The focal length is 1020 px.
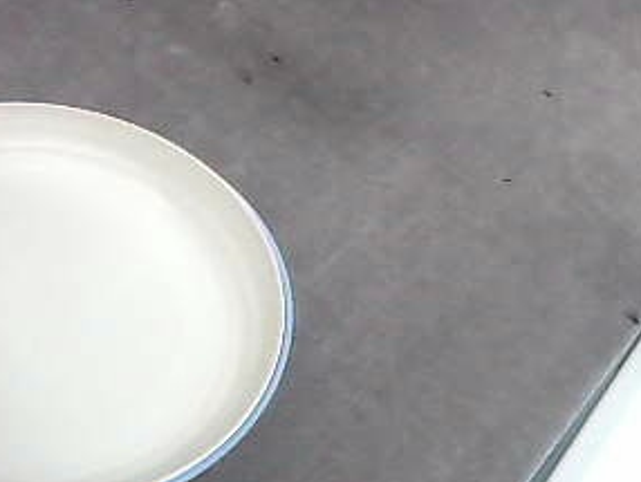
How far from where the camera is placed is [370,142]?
1.888ft

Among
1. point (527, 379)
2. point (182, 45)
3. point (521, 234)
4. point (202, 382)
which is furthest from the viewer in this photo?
point (182, 45)

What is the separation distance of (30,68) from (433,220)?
8.90 inches

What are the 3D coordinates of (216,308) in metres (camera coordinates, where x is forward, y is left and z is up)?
(0.487, 0.049, -0.032)

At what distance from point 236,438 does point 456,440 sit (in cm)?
10.4

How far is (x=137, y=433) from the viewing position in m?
0.446

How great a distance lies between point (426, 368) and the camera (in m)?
0.494

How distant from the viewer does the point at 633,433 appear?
49.0 cm

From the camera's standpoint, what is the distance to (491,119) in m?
0.605

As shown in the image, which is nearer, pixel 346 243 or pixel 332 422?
pixel 332 422

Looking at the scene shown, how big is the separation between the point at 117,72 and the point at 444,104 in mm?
185

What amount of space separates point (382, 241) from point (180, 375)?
13.4 centimetres

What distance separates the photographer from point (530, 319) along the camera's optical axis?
523 mm

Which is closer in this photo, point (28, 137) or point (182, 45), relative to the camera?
point (28, 137)

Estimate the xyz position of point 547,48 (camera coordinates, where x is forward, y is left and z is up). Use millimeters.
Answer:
(654, -146, 124)

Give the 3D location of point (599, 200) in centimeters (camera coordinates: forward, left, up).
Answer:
(58.2, -16.2, 2.4)

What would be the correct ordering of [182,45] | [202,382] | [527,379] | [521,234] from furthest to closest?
[182,45] > [521,234] > [527,379] > [202,382]

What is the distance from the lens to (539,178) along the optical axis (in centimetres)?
58.4

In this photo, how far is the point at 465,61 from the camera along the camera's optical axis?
630 mm

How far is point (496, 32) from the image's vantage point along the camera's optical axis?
2.144 feet

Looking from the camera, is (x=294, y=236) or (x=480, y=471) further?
(x=294, y=236)

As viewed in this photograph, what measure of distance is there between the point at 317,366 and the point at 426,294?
2.93 inches

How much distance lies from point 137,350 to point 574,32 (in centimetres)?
37.1
